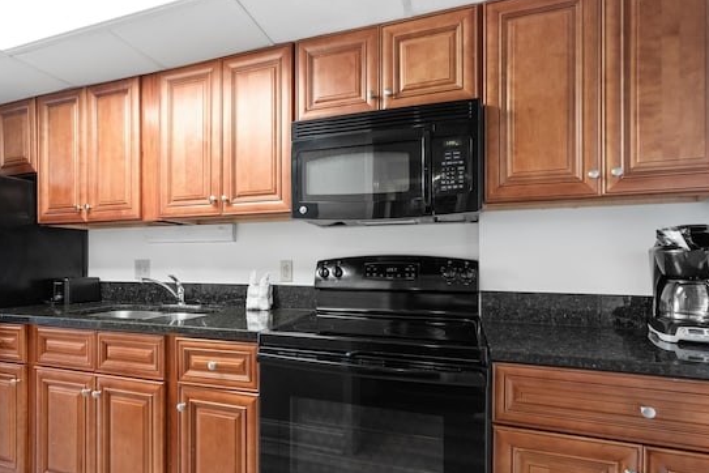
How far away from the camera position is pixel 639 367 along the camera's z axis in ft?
3.79

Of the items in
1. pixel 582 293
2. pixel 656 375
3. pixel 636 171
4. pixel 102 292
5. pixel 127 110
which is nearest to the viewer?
pixel 656 375

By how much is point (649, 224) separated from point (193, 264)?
2261 millimetres

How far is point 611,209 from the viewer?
5.66 ft

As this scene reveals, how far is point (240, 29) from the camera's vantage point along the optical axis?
5.66 feet

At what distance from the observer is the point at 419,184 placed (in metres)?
1.57

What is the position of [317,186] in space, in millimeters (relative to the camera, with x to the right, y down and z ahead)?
(-160, -212, 1694)

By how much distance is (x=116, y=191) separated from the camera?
2070 mm

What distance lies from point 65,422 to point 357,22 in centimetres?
223

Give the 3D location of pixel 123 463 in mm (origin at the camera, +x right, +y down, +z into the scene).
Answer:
(-1011, 990, 1636)

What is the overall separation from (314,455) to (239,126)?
1466 millimetres

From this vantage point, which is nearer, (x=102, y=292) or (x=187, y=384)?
(x=187, y=384)

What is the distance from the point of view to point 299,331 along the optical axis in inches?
59.1

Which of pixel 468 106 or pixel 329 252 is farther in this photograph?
pixel 329 252

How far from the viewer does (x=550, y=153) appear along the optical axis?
1.53m

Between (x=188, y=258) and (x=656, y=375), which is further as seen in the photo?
(x=188, y=258)

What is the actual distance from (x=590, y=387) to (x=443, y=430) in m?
0.45

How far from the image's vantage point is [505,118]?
1.58m

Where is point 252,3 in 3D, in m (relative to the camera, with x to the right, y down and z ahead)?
(-0.40, -0.90, 1.56)

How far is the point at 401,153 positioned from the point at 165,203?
4.04ft

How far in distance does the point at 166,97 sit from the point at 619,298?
229 centimetres

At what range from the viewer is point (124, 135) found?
2066 mm

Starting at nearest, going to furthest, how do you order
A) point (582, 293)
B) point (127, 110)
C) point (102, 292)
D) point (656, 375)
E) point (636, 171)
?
point (656, 375) → point (636, 171) → point (582, 293) → point (127, 110) → point (102, 292)
